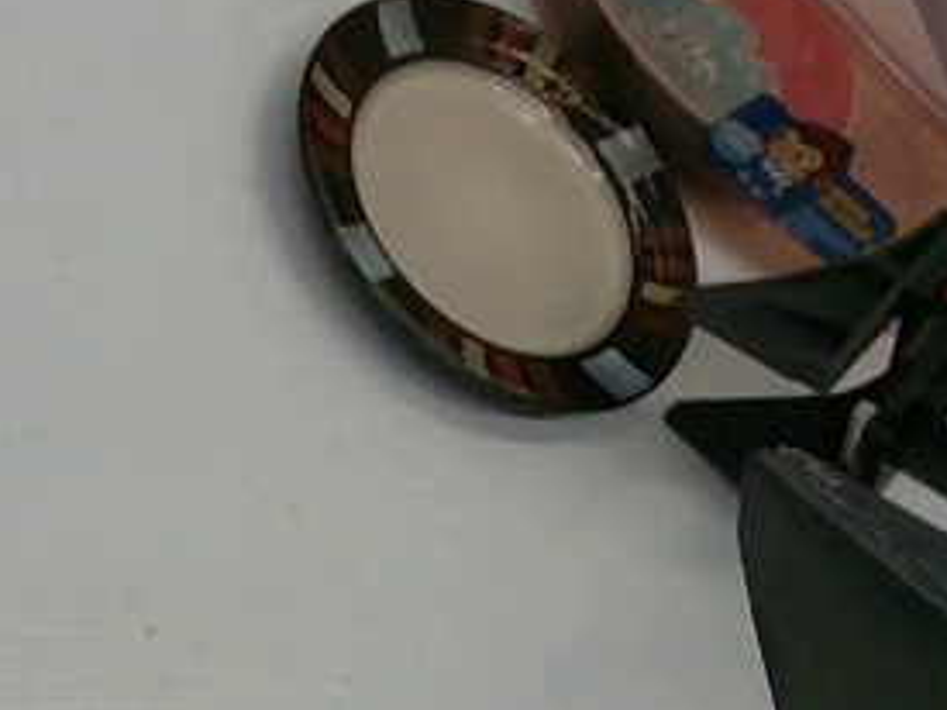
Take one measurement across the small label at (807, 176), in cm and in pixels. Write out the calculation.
True size ≈ 5.5 cm
Opposite edges: (769, 215), (845, 139)
Size in pixels = √((845 − 769)² + (215 − 139)²) = 107 px
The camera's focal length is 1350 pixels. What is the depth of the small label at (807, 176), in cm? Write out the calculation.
Distance from the camera = focal length × true size / size in pixels = 1350 × 5.5 / 107 = 69.4 cm
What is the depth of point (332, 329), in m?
0.552
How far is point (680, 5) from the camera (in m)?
0.650
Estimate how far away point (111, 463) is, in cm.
47.2
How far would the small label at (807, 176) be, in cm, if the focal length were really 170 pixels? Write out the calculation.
Distance from the camera = focal length × true size / size in pixels = 170 × 5.5 / 107 = 8.7 cm
